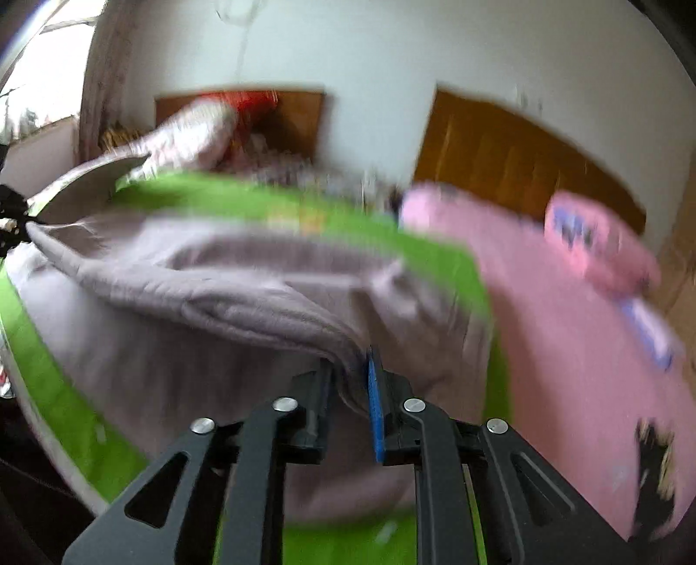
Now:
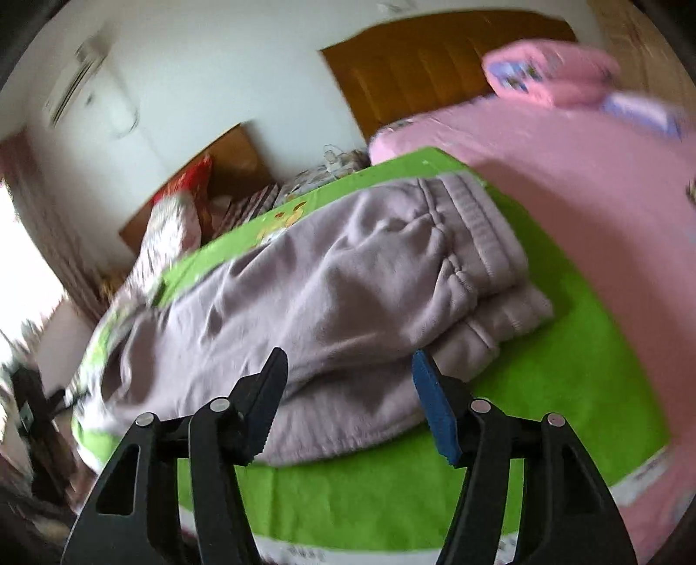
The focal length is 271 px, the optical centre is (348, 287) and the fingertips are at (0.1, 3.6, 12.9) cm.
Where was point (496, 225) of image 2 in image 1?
[480, 378]
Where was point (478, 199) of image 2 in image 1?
[482, 349]
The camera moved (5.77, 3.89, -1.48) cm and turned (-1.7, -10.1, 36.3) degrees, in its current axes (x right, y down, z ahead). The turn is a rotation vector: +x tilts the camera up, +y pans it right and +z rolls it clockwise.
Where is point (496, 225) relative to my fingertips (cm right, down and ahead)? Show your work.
In image 1: (480, 378)
Lens distortion: too large to triangulate
Depth by eye ≈ 18.8 cm
Right of the camera ≈ 11.7 cm
Down from the camera ≈ -4.9 cm
Offset = (right, down, depth) − fingertips = (11.7, -4.9, 18.8) − (0.1, 3.6, 12.9) = (11.6, -8.5, 5.9) cm
If I closed now, would that point be between the fingertips? no
